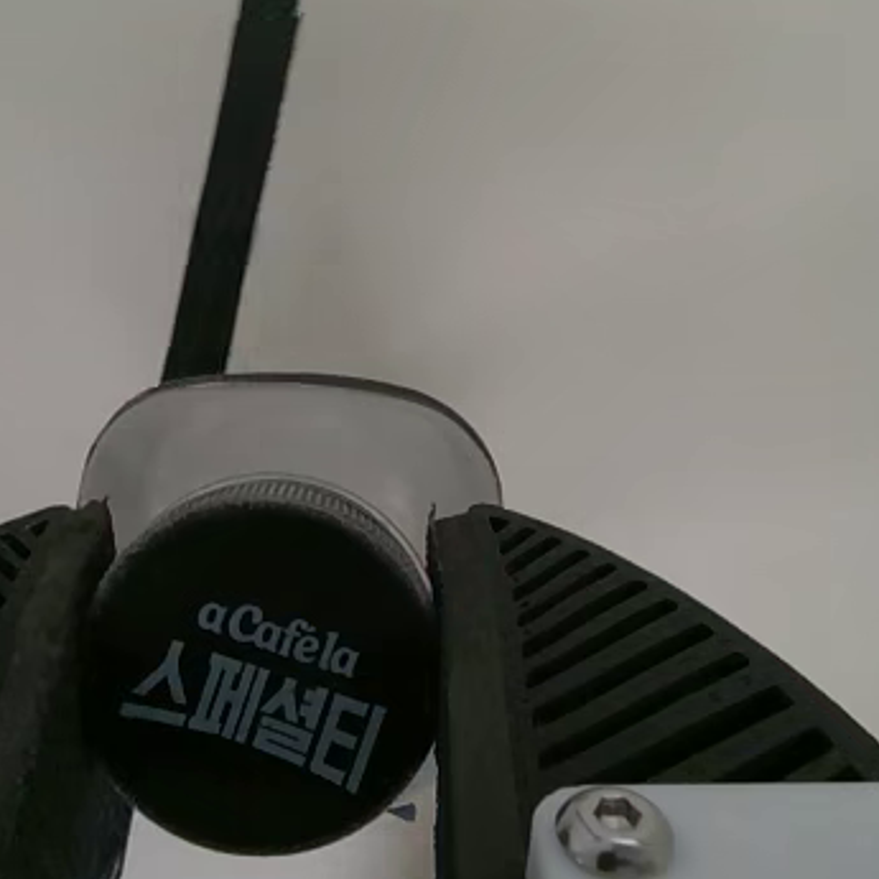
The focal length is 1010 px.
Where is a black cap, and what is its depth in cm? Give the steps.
Location: (266, 648)
Endpoints: (261, 480), (261, 852)
Size in pixels = 852 - 480 = 372 px
Actual size ≈ 3.7 cm
Distance from the camera = focal length * actual size / size in pixels = 1010 * 3.7 / 372 = 10.0 cm
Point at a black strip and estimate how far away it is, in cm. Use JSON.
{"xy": [271, 3], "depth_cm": 31.3}
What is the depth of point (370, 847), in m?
0.30
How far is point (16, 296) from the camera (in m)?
0.31
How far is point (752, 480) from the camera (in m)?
0.30
